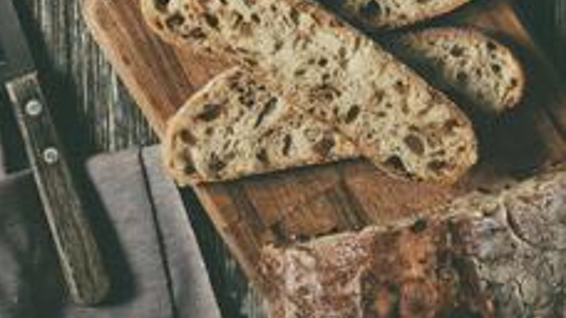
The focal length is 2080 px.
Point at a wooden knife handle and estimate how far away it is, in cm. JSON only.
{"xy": [58, 195], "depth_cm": 86.3}
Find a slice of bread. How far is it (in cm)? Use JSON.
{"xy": [328, 70], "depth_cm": 83.8}
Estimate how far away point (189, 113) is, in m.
0.845
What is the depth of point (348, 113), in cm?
84.1
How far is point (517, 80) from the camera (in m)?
0.847
